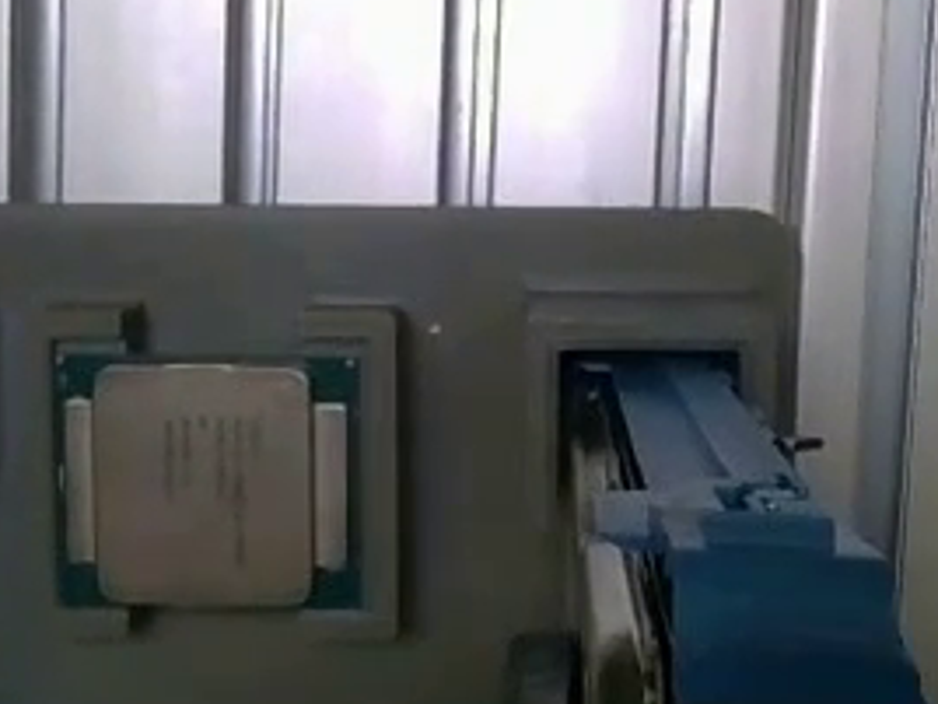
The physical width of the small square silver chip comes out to 1.5 in.
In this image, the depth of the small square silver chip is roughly 9.1 in.
